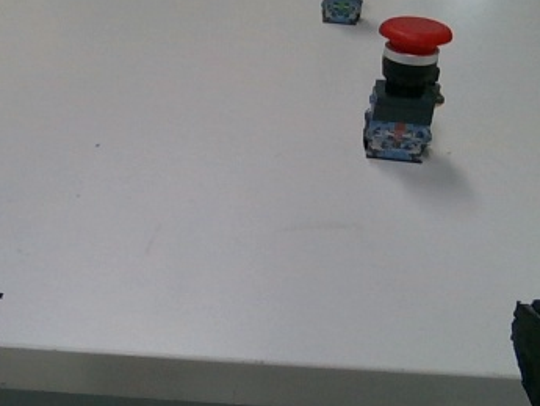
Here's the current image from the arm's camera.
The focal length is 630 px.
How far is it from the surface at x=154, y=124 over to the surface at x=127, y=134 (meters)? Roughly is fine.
about 0.02 meters
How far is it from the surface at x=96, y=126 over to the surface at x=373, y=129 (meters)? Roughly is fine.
about 0.17 meters
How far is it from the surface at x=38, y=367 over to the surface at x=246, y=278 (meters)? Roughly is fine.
about 0.10 meters
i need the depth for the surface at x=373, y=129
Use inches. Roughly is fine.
about 15 inches
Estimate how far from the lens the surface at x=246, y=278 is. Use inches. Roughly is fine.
about 11 inches
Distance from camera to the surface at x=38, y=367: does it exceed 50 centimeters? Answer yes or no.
no
